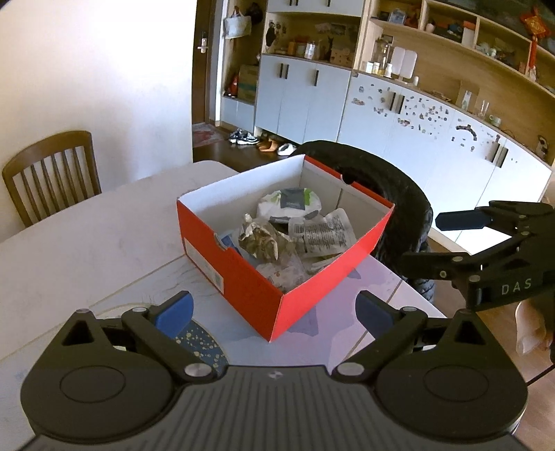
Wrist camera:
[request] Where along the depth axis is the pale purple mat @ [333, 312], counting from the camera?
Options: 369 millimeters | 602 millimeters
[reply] 369 millimeters
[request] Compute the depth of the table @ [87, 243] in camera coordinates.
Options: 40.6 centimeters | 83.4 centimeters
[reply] 40.6 centimeters
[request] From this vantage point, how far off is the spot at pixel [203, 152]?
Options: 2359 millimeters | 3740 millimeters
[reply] 2359 millimeters
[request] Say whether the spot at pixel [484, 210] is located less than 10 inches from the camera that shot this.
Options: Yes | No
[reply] Yes
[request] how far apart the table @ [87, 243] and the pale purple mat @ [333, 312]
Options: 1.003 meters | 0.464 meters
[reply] 0.464 meters
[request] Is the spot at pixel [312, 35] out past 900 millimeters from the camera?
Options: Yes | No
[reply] Yes
